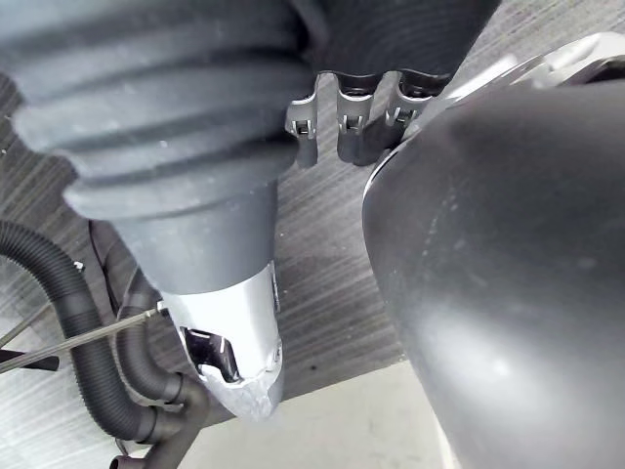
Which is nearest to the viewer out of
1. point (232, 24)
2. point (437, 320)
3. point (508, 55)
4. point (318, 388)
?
point (232, 24)

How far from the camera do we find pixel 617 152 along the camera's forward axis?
0.152ft

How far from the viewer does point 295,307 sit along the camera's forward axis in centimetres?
75.4

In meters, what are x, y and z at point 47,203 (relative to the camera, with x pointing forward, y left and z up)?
(0.824, 0.727, 0.118)

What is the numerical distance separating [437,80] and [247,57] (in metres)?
0.092

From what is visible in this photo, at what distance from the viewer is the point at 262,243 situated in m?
0.052

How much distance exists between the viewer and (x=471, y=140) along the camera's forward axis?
72mm

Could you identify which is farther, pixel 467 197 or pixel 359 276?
pixel 359 276

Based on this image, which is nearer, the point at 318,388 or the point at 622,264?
the point at 622,264

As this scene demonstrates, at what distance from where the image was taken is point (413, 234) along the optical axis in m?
0.075

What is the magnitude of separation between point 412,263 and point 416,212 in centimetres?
1.4

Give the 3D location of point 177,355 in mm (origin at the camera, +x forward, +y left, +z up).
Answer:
(870, 378, -324)

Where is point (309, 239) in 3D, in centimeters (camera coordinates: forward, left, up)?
(69.1, -1.0, 1.4)

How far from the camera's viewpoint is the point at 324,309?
2.414ft

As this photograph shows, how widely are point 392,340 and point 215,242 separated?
29.56 inches

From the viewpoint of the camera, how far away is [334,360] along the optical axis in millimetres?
775

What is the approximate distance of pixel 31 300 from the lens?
89.2 centimetres

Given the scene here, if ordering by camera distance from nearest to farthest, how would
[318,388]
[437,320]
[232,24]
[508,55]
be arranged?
[232,24] → [437,320] → [508,55] → [318,388]

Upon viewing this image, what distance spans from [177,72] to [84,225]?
38.74 inches

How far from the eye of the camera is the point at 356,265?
68.3 centimetres

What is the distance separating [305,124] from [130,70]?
107 mm

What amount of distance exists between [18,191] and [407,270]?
45.54 inches

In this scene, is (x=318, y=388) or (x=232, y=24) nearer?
(x=232, y=24)
